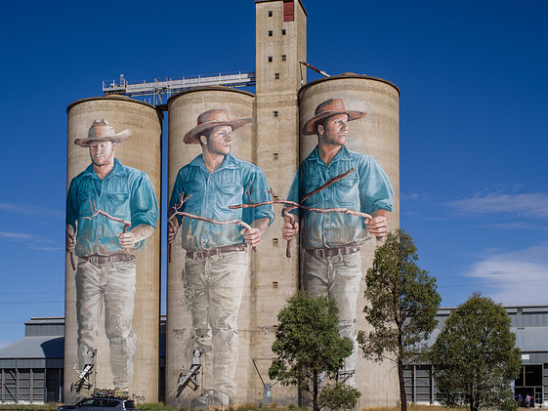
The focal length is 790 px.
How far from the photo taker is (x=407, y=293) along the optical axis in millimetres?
53057

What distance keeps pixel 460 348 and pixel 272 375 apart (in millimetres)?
12874

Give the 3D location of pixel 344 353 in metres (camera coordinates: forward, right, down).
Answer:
(45.46, 4.05, 8.55)

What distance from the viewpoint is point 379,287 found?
177ft

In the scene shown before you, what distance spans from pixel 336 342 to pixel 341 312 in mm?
31766

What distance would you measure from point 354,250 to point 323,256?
316cm

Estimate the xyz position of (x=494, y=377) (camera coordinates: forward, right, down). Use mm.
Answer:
(49478, 13871, 10803)

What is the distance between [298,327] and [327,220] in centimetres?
3480

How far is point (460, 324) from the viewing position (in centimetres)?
5079

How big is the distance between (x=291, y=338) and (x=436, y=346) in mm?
11446

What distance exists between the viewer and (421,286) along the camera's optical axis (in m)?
52.9

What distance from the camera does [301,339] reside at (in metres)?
44.5

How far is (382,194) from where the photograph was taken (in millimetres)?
79431

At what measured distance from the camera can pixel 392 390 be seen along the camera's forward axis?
77.2m

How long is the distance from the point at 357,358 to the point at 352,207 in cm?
1484

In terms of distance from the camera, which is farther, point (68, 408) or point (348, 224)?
point (348, 224)

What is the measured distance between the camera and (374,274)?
177ft

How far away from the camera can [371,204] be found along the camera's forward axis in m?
78.9

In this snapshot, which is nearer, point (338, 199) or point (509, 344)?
point (509, 344)

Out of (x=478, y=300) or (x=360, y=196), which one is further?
(x=360, y=196)

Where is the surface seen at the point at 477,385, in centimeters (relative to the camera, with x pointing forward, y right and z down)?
(4974, 1283, 1135)
